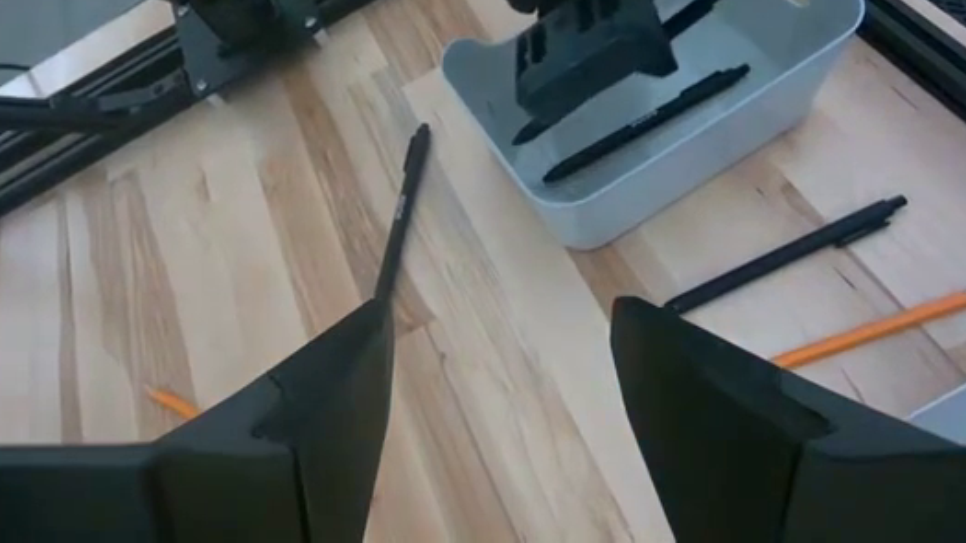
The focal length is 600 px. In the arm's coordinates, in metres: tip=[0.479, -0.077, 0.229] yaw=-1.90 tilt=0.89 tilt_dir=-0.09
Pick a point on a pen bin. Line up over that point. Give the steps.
Pen bin: pixel (781, 24)
Going straight down, the gripper lands at: (594, 460)
Error right in the image ≈ 0.136 m
Error up in the image ≈ 0.232 m
Image right, in the arm's axes = (cos(yaw), sin(yaw)) = (cos(-1.90), sin(-1.90)) = (-0.323, -0.946)
Image up, in the arm's axes = (-sin(yaw), cos(yaw)) = (0.946, -0.323)
Move = error right × image right + error up × image up = 0.136 × (-0.323, -0.946) + 0.232 × (0.946, -0.323) = (0.176, -0.204) m
Target = tip + move = (0.479, -0.077) + (0.176, -0.204) = (0.655, -0.281) m
Length of the move = √(0.176² + (-0.204)²) = 0.269 m
Lined up before moving (within 0.02 m)? 0.269 ≥ 0.02, so no
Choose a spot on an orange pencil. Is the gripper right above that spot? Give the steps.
Orange pencil: pixel (935, 310)
Going straight down, the gripper lands at: (594, 460)
Error right in the image ≈ 0.172 m
Error up in the image ≈ 0.063 m
Image right, in the arm's axes = (cos(yaw), sin(yaw)) = (cos(-1.90), sin(-1.90)) = (-0.323, -0.946)
Image up, in the arm's axes = (-sin(yaw), cos(yaw)) = (0.946, -0.323)
Move = error right × image right + error up × image up = 0.172 × (-0.323, -0.946) + 0.063 × (0.946, -0.323) = (0.004, -0.183) m
Target = tip + move = (0.479, -0.077) + (0.004, -0.183) = (0.483, -0.260) m
Length of the move = √(0.004² + (-0.183)²) = 0.183 m
Lined up (within 0.02 m)? 0.183 ≥ 0.02, so no
